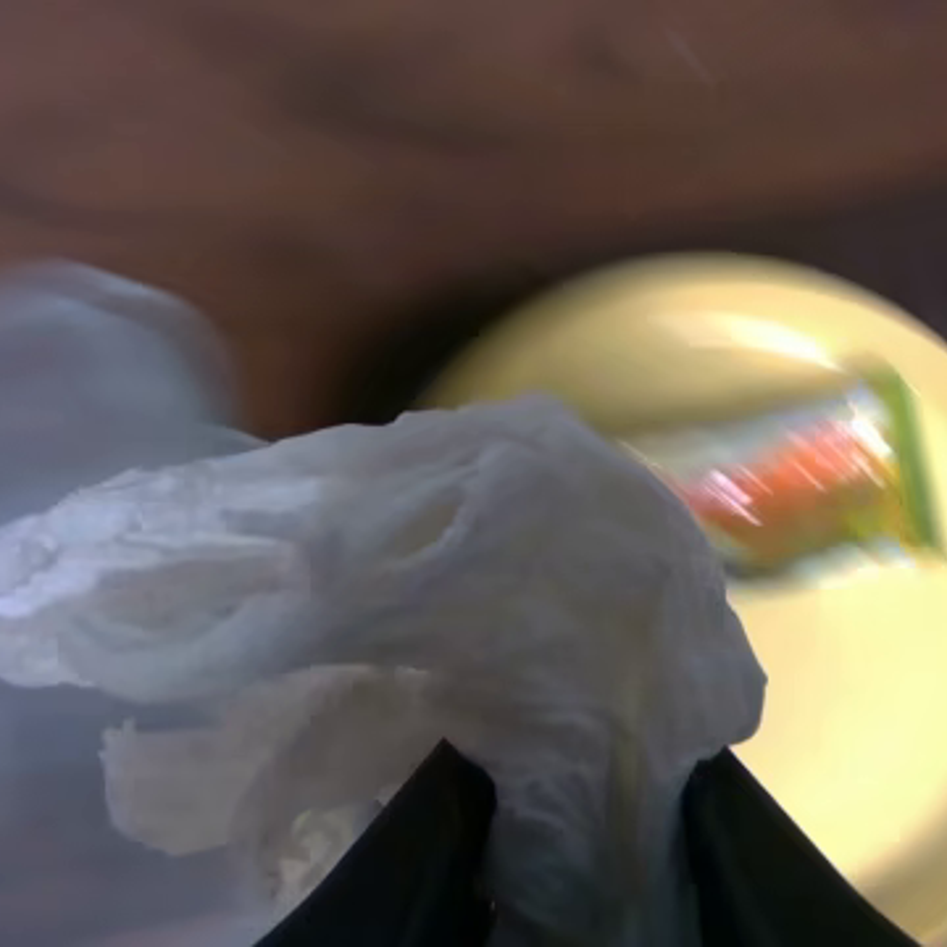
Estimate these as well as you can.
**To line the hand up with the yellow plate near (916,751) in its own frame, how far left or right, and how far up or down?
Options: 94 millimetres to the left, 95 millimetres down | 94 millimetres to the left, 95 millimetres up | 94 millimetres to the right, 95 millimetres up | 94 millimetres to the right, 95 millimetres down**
94 millimetres to the right, 95 millimetres down

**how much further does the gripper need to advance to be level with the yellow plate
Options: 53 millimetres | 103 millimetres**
103 millimetres

